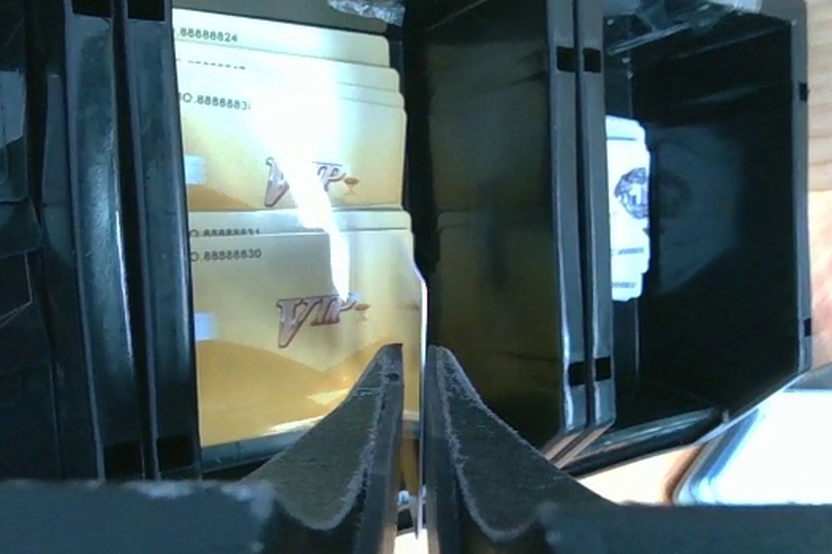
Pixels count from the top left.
Operator: To get farther from the tan VIP credit card located at <282, 147>, which way should the gripper slide sideways in the camera's view, left or right?
Robot: right
Operator: Swinging the camera left or right would put the black compartmented tray located at <693, 40> farther from the centre of view. Which is it?
Robot: left
